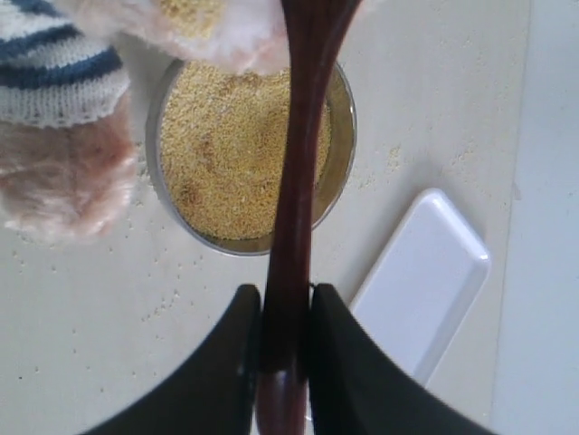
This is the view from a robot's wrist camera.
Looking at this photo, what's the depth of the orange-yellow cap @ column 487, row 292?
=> not in this picture
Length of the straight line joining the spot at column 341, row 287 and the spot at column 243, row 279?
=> 4.4 inches
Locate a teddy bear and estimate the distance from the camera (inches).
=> column 54, row 73, 5.7 inches
